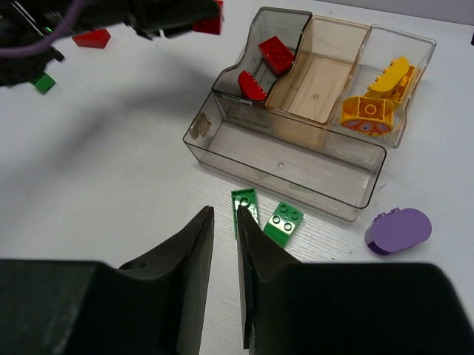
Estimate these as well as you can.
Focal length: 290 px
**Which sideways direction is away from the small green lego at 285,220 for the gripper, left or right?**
Left

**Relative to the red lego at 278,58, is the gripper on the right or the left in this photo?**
Left

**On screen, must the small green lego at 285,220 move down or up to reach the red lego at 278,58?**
Up

